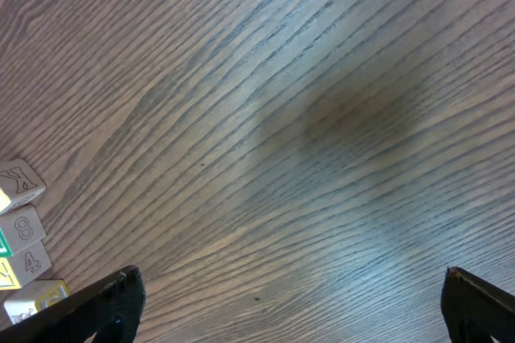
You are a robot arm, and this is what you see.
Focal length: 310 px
**Cutting away the image from the bottom up, is the cream cube at (17, 185) gone before the pale wooden block at (17, 270)?**
no

**Moving sideways, through which edge could the pale wooden block at (17, 270) leave the frame after the shorter trip: left or right?**
left

**To tow the pale wooden block at (17, 270) toward the nearer side edge of the picture, do you pull it left?**
yes

